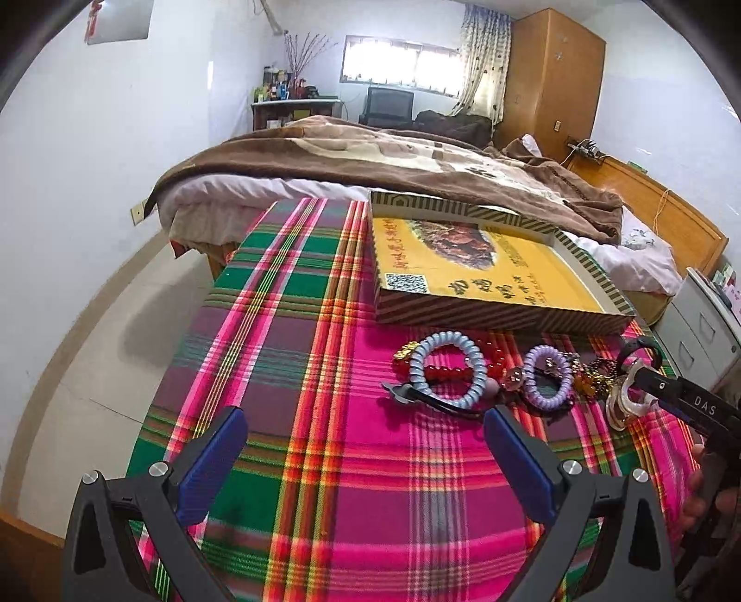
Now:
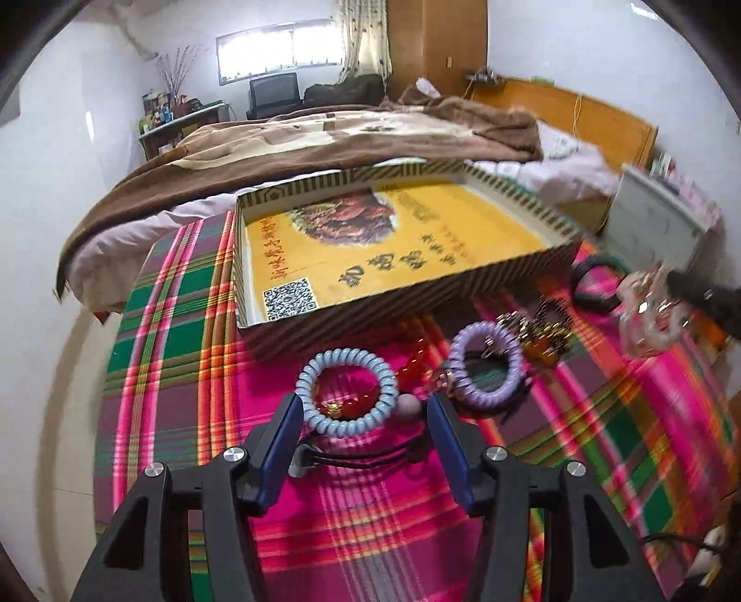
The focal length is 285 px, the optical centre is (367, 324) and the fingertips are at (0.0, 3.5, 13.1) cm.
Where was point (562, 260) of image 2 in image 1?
[614, 327]
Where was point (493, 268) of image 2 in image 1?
[564, 314]
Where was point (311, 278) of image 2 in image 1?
[427, 277]
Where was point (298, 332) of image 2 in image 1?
[422, 309]
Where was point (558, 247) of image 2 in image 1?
[613, 315]
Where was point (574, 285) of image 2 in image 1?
[624, 356]
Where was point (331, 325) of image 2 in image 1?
[446, 313]
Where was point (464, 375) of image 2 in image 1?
[532, 378]
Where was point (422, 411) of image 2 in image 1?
[497, 394]
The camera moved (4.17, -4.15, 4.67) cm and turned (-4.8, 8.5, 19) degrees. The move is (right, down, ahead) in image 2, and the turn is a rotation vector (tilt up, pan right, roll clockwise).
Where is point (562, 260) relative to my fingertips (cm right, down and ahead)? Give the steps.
In image 1: (614, 327)
Lens distortion: too large to triangulate
Depth by eye ≈ 22.9 cm
Right of the camera ≈ 19.4 cm
Down from the camera ≈ -6.4 cm
From the fingertips = (right, down, depth) − fingertips = (19.4, -6.4, 22.9) − (0.0, 3.5, 13.1) = (19.4, -9.9, 9.8) cm
If I closed now, would that point be between the fingertips? no
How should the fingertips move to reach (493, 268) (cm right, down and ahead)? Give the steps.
In image 1: (564, 314)
Lens distortion: too large to triangulate
Depth by eye ≈ 19.0 cm
Right of the camera ≈ 9.2 cm
Down from the camera ≈ -4.1 cm
From the fingertips = (right, down, depth) − fingertips = (9.2, -4.1, 19.0) − (0.0, 3.5, 13.1) = (9.2, -7.6, 5.9) cm
If I closed now, would that point be between the fingertips? no
